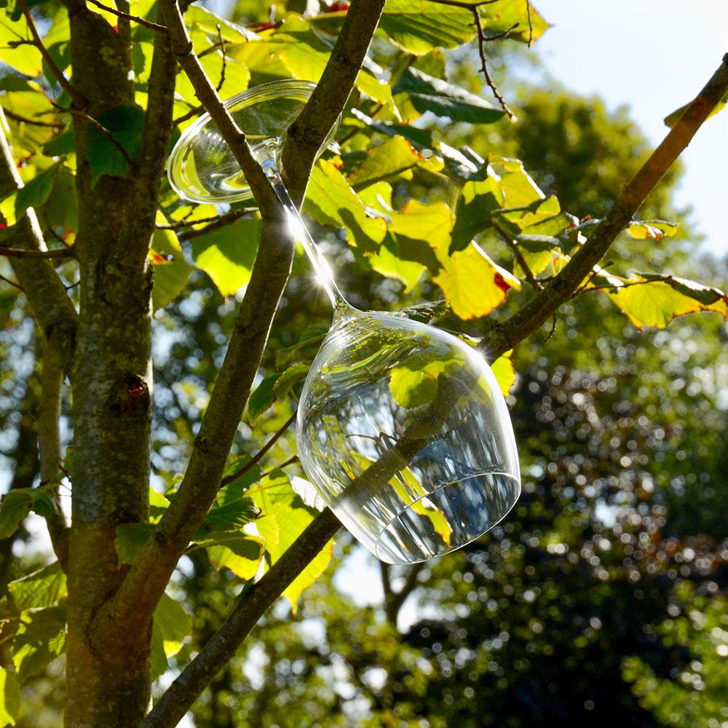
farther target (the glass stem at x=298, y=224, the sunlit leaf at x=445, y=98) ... sunlit leaf
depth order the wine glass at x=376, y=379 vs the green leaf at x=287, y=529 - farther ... green leaf
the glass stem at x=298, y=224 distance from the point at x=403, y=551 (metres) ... 0.13
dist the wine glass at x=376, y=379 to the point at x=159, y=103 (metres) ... 0.18
